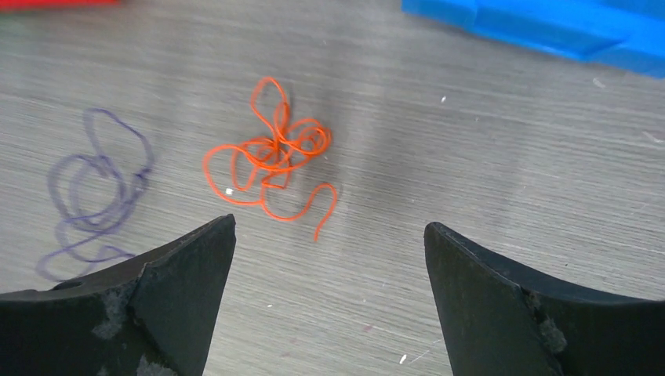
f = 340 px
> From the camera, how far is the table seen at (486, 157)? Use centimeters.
about 23.2 centimeters
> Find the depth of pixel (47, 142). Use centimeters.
about 29.2 centimeters
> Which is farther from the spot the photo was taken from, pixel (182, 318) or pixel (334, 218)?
pixel (334, 218)
